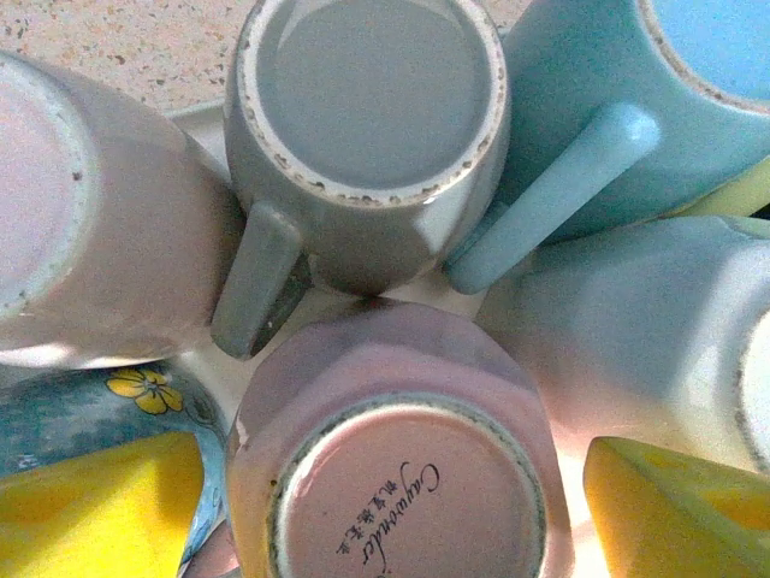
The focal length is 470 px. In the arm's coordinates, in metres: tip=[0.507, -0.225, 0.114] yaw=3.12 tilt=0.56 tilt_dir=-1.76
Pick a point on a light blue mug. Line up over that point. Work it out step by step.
Light blue mug: pixel (674, 84)
Where the gripper would land: (391, 460)
Error right in the image ≈ 0.056 m
Error up in the image ≈ 0.075 m
Image right, in the arm's axes = (cos(yaw), sin(yaw)) = (cos(3.12), sin(3.12)) = (-1.000, 0.022)
Image up, in the arm's axes = (-sin(yaw), cos(yaw)) = (-0.022, -1.000)
Move = error right × image right + error up × image up = 0.056 × (-1.000, 0.022) + 0.075 × (-0.022, -1.000) = (-0.058, -0.074) m
Goal = tip + move = (0.507, -0.225) + (-0.058, -0.074) = (0.449, -0.299) m
Distance to move = √((-0.058)² + (-0.074)²) = 0.094 m
Lined up already (within 0.02 m)? 0.094 ≥ 0.02, so no
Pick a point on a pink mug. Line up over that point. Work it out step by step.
Pink mug: pixel (397, 373)
Where the gripper would land: (391, 460)
Error right in the image ≈ 0.000 m
Error up in the image ≈ 0.019 m
Image right, in the arm's axes = (cos(yaw), sin(yaw)) = (cos(3.12), sin(3.12)) = (-1.000, 0.022)
Image up, in the arm's axes = (-sin(yaw), cos(yaw)) = (-0.022, -1.000)
Move = error right × image right + error up × image up = 0.000 × (-1.000, 0.022) + 0.019 × (-0.022, -1.000) = (0.000, -0.019) m
Goal = tip + move = (0.507, -0.225) + (0.000, -0.019) = (0.507, -0.244) m
Distance to move = √(0.000² + (-0.019)²) = 0.019 m
Lined up already (within 0.02 m)? 0.019 < 0.02, so yes
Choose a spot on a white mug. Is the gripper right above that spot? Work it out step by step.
White mug: pixel (649, 325)
Where the gripper would land: (391, 460)
Error right in the image ≈ 0.054 m
Error up in the image ≈ 0.027 m
Image right, in the arm's axes = (cos(yaw), sin(yaw)) = (cos(3.12), sin(3.12)) = (-1.000, 0.022)
Image up, in the arm's axes = (-sin(yaw), cos(yaw)) = (-0.022, -1.000)
Move = error right × image right + error up × image up = 0.054 × (-1.000, 0.022) + 0.027 × (-0.022, -1.000) = (-0.055, -0.026) m
Goal = tip + move = (0.507, -0.225) + (-0.055, -0.026) = (0.452, -0.251) m
Distance to move = √((-0.055)² + (-0.026)²) = 0.061 m
Lined up (within 0.02 m)? 0.061 ≥ 0.02, so no
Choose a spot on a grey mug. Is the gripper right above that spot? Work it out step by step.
Grey mug: pixel (373, 108)
Where the gripper would land: (391, 460)
Error right in the image ≈ -0.004 m
Error up in the image ≈ 0.068 m
Image right, in the arm's axes = (cos(yaw), sin(yaw)) = (cos(3.12), sin(3.12)) = (-1.000, 0.022)
Image up, in the arm's axes = (-sin(yaw), cos(yaw)) = (-0.022, -1.000)
Move = error right × image right + error up × image up = -0.004 × (-1.000, 0.022) + 0.068 × (-0.022, -1.000) = (0.003, -0.068) m
Goal = tip + move = (0.507, -0.225) + (0.003, -0.068) = (0.510, -0.293) m
Distance to move = √(0.003² + (-0.068)²) = 0.068 m
Lined up (within 0.02 m)? 0.068 ≥ 0.02, so no
